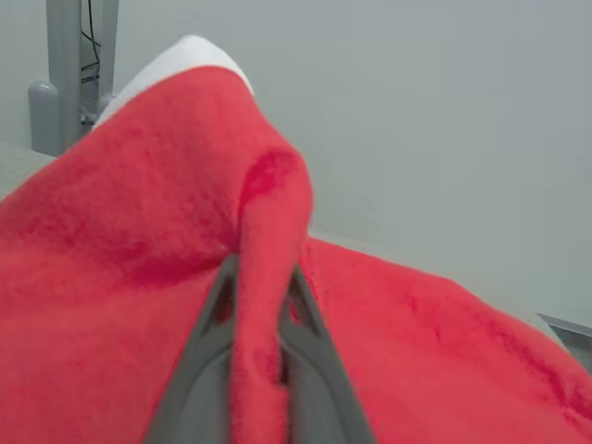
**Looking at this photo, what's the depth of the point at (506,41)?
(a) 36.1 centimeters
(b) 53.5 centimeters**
(b)

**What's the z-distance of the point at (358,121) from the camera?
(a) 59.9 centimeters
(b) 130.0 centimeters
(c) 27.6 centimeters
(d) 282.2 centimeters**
(a)

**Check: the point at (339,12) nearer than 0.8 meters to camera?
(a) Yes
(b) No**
(a)

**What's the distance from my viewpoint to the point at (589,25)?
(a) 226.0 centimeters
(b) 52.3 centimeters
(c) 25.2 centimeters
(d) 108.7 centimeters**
(b)

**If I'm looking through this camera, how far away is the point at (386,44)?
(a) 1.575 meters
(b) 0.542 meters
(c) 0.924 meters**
(b)

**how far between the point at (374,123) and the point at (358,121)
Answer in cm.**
2.1 centimeters

